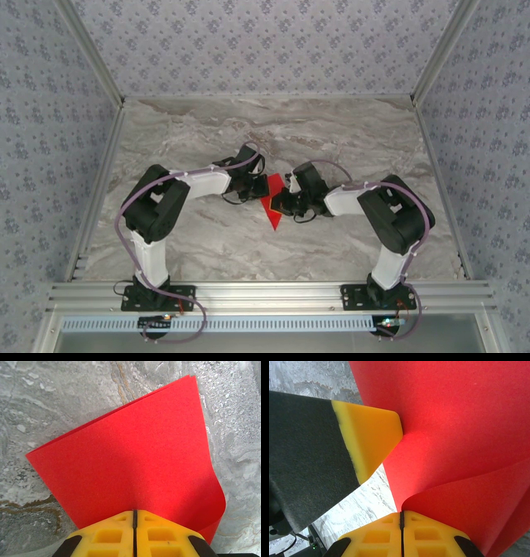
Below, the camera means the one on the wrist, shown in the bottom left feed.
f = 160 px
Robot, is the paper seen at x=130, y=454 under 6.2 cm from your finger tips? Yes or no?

yes

